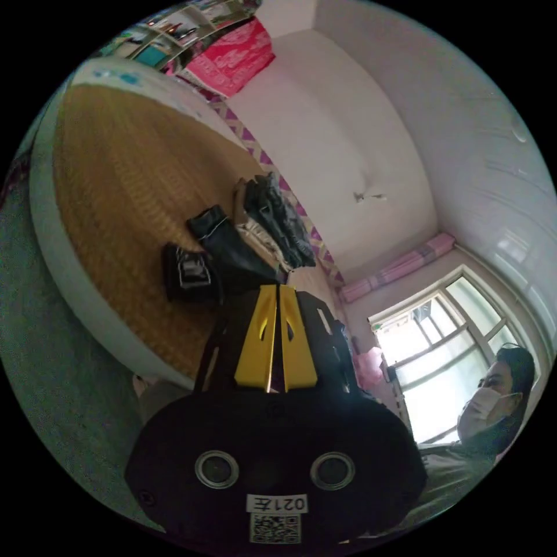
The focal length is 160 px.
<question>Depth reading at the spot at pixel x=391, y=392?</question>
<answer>4.3 ft</answer>
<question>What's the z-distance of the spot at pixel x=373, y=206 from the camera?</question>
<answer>6.5 ft</answer>
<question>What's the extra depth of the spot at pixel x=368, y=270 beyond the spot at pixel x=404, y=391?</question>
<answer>4.0 ft</answer>
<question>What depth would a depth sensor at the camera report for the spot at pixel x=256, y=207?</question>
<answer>1.8 ft</answer>
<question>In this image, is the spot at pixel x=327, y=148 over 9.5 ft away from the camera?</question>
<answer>no</answer>
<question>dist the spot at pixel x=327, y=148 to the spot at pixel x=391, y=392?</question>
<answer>9.9 ft</answer>
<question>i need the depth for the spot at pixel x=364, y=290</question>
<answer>7.7 ft</answer>
